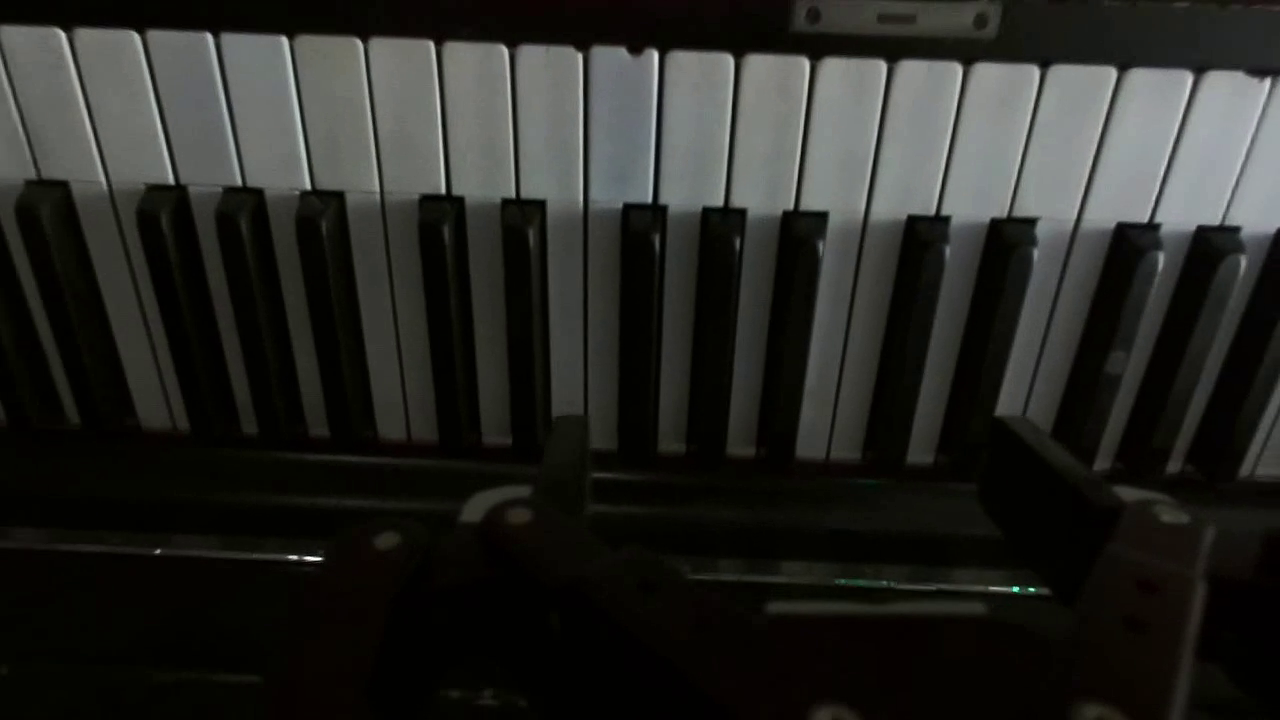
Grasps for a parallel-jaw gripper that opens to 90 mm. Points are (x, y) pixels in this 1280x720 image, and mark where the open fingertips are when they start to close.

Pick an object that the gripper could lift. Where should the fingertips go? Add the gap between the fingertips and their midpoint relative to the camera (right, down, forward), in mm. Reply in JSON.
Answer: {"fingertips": [[1079, 324], [1146, 330]], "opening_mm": 23, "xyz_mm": [165, -12, 258]}

